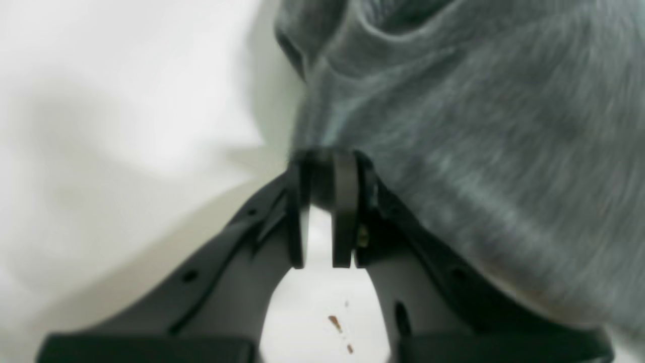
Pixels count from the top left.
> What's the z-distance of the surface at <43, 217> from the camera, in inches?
5.5
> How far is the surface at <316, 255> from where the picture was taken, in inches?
5.5
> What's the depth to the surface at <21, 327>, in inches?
5.8
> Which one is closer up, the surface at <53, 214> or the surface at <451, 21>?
surface at <451, 21>
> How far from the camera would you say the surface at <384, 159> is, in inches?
4.8
